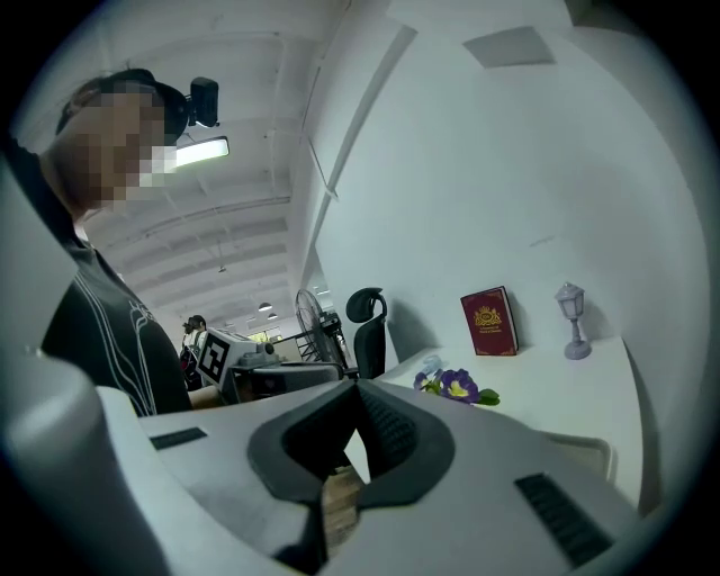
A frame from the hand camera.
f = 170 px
the spot at (439, 214) depth:
59.1 cm
true distance the spot at (448, 144) to the spot at (388, 189):
37.1 cm
the spot at (380, 323) / the spot at (237, 347) distance:
70.4 cm
the spot at (237, 347)/the spot at (388, 189) farther from lens:
the spot at (388, 189)
